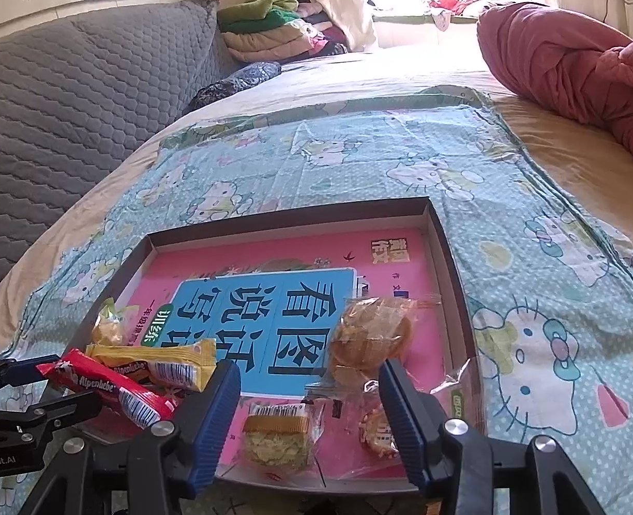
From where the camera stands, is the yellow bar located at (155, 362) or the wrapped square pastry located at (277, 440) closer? wrapped square pastry
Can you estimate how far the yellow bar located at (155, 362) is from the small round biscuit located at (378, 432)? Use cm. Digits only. 14.6
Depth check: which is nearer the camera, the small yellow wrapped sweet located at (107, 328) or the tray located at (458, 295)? tray
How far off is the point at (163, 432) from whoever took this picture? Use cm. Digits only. 6.8
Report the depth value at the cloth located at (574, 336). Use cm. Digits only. 16.8
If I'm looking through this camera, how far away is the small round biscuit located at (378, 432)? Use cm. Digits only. 12.1
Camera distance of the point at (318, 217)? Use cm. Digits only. 29.3
